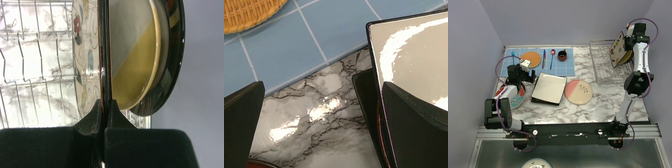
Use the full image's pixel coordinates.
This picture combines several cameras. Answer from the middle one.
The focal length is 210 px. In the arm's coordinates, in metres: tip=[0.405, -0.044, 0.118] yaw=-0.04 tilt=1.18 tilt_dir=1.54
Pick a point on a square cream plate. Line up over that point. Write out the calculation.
Square cream plate: pixel (444, 58)
Where the gripper would land: (329, 103)
Offset right in the picture ~ 0.112 m
Offset up in the picture ~ 0.034 m
Picture right, in the arm's axes = (cos(yaw), sin(yaw)) = (cos(-0.04), sin(-0.04)) = (0.999, -0.040)
Picture up, in the arm's axes = (-sin(yaw), cos(yaw)) = (0.040, 0.999)
Move = offset right * picture right + offset up * picture up = 0.112 * (0.999, -0.040) + 0.034 * (0.040, 0.999) = (0.113, 0.029) m
Goal = tip + move = (0.405, -0.044) + (0.113, 0.029) = (0.518, -0.015) m
Distance to move = sqrt(0.113**2 + 0.029**2) = 0.117 m
Already lined up (within 0.02 m)? 0.117 >= 0.02, so no
